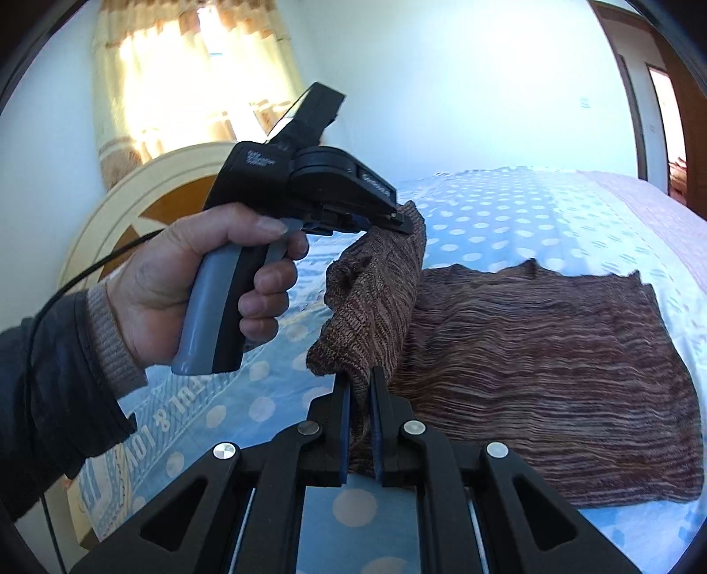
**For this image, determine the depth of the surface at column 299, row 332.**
32.6 centimeters, roughly.

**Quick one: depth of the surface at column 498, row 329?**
It's 21.9 centimeters away.

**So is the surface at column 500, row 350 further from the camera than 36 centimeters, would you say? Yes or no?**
no

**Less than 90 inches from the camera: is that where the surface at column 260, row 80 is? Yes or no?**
yes

